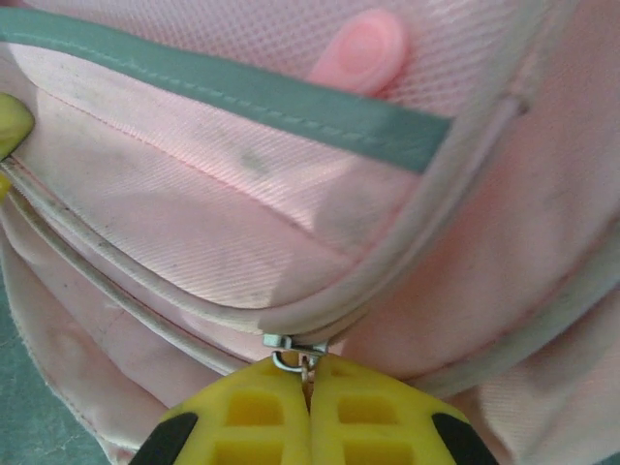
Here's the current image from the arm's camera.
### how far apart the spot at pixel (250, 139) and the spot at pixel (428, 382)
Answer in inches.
2.7 in

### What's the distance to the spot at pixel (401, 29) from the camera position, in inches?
2.8 in

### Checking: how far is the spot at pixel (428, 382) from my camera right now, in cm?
8.6 cm

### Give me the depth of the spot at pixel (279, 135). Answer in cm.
8.3 cm

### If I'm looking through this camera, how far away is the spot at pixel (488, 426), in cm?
9.0 cm

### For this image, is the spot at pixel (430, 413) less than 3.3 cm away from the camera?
no

